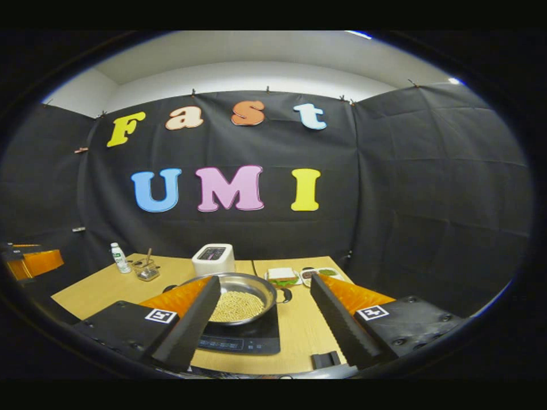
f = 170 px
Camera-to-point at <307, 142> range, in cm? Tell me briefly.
90.4 centimetres, roughly.
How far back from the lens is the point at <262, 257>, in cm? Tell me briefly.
The point at <262, 257> sits about 92.6 centimetres away.
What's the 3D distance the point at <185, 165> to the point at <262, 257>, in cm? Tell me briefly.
It's about 72.4 centimetres.
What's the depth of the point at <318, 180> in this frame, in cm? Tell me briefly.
It's about 93.2 centimetres away.
